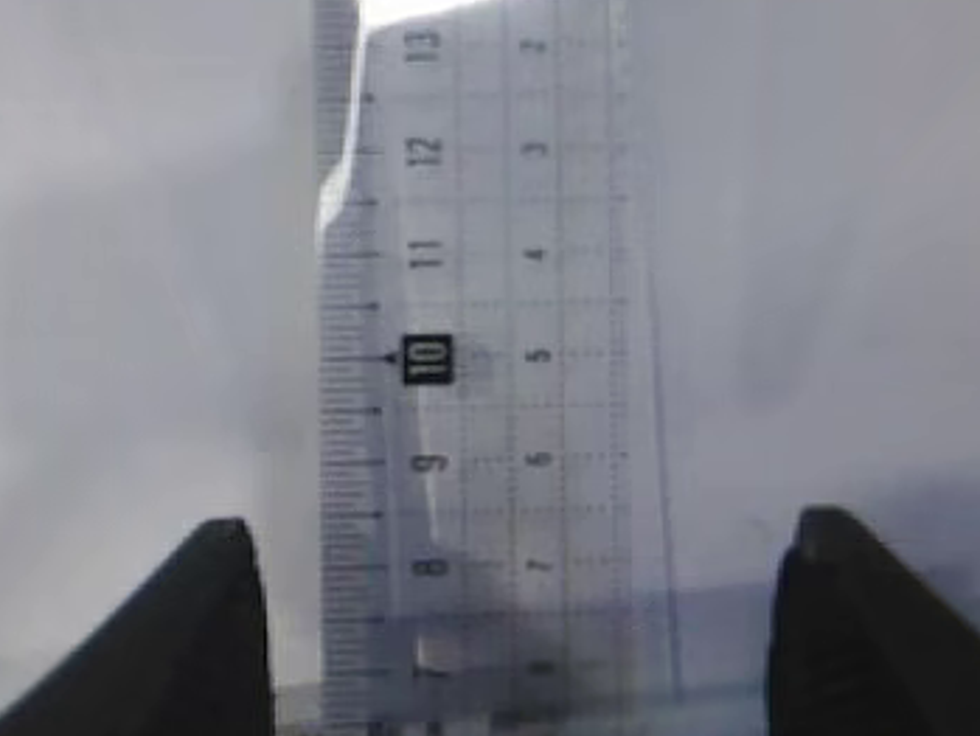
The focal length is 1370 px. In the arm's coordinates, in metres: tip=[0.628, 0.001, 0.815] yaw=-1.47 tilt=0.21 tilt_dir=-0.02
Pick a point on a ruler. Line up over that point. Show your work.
Ruler: pixel (470, 349)
Where the gripper would land: (504, 482)
Gap right in the image ≈ -0.004 m
Gap up in the image ≈ 0.013 m
Image right, in the arm's axes = (cos(yaw), sin(yaw)) = (cos(-1.47), sin(-1.47)) = (0.101, -0.995)
Image up, in the arm's axes = (-sin(yaw), cos(yaw)) = (0.995, 0.101)
Move = gap right × image right + gap up × image up = -0.004 × (0.101, -0.995) + 0.013 × (0.995, 0.101) = (0.013, 0.005) m
Goal = tip + move = (0.628, 0.001) + (0.013, 0.005) = (0.641, 0.006) m
Length of the move = √(0.013² + 0.005²) = 0.014 m
Lined up already (within 0.02 m)? 0.014 < 0.02, so yes
